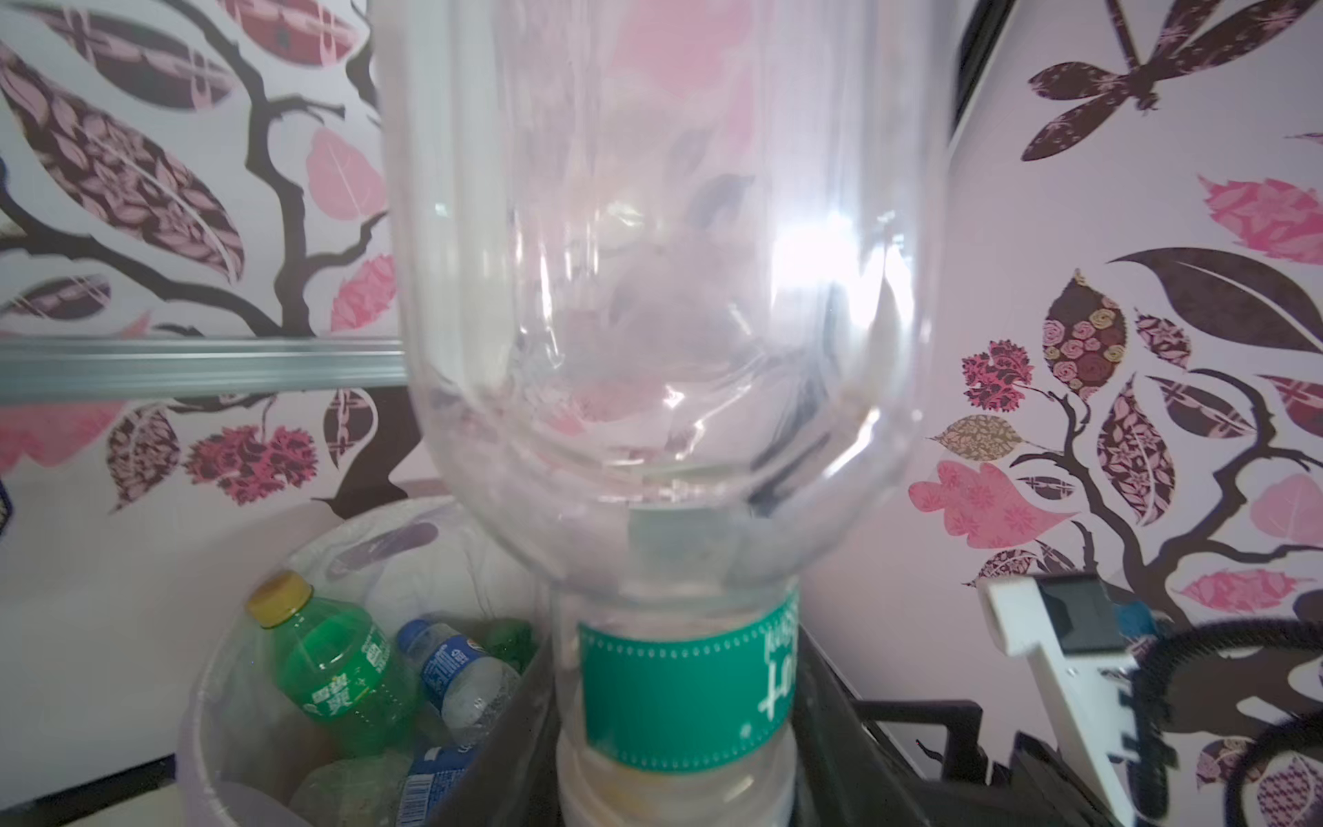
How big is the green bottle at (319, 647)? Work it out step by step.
Real size: about 16.2 cm
Edge pixels: (259, 586), (409, 738)
Size in pixels = sqrt((409 - 259)^2 + (738 - 586)^2) = 214 px
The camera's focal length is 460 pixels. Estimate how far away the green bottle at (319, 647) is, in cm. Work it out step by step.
Depth = focal length * real size / size in pixels = 460 * 16.2 / 214 = 34.8 cm
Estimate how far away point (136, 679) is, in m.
0.42
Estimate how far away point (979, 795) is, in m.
0.17
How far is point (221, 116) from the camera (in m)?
0.28
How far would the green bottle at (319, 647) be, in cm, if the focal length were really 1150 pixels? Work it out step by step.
Depth = focal length * real size / size in pixels = 1150 * 16.2 / 214 = 87.1 cm
